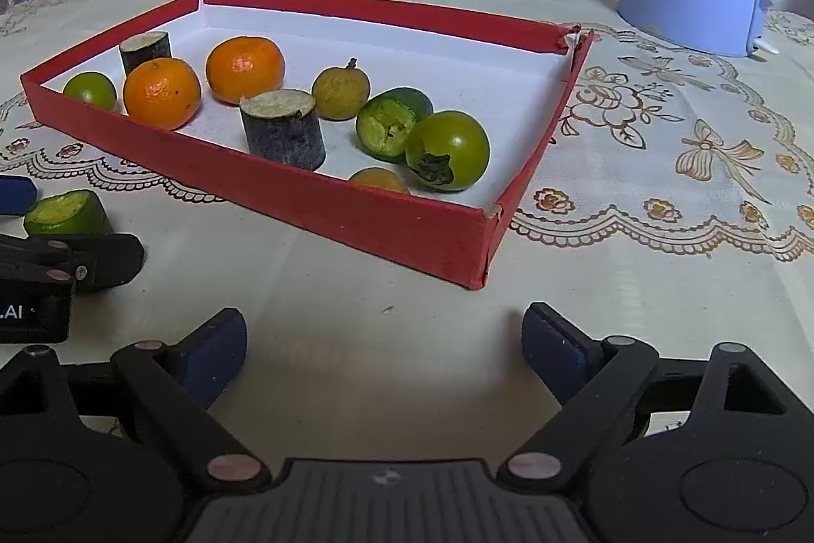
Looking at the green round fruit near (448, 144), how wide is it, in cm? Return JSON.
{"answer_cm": 3}
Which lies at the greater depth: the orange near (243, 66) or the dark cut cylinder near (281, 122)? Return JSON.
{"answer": "orange"}
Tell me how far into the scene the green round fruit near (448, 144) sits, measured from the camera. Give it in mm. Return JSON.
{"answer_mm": 199}
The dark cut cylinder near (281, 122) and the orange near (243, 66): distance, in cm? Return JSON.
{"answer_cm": 8}
